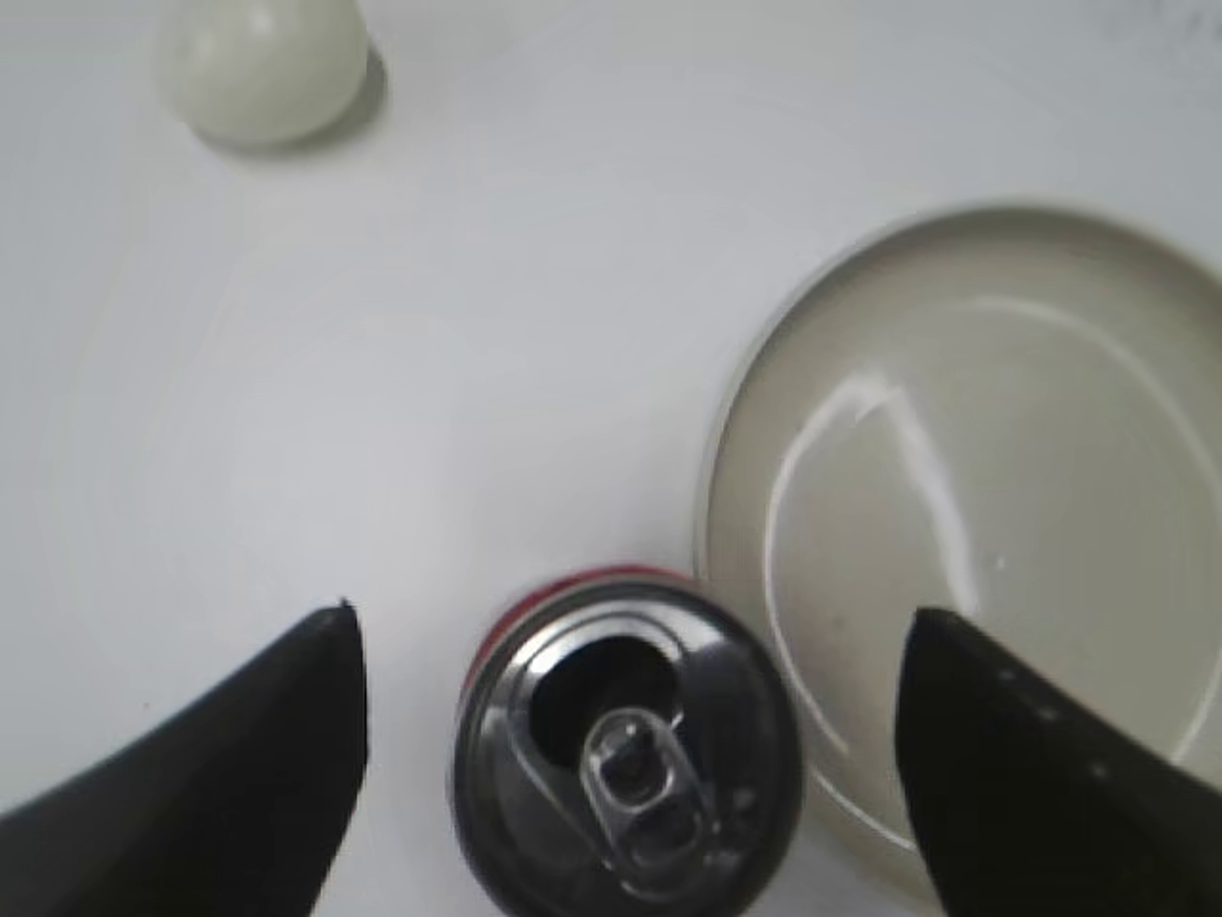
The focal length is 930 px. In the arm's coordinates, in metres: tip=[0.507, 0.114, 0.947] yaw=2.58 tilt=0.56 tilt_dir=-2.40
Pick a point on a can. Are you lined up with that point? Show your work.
Can: pixel (625, 772)
Spot straight below the gripper: (583, 661)
Error right in the picture: about 0.006 m
Error up in the picture: about -0.017 m
Picture right, in the arm's axes = (cos(yaw), sin(yaw)) = (cos(2.58), sin(2.58)) = (-0.846, 0.533)
Picture up, in the arm's axes = (-sin(yaw), cos(yaw)) = (-0.533, -0.846)
Move = error right * picture right + error up * picture up = 0.006 * (-0.846, 0.533) + (-0.017) * (-0.533, -0.846) = (0.004, 0.018) m
Goal = tip + move = (0.507, 0.114) + (0.004, 0.018) = (0.511, 0.132) m
Length of the move = sqrt(0.004^2 + 0.018^2) = 0.018 m
Lined up (within 0.02 m)? 0.018 < 0.02, so yes
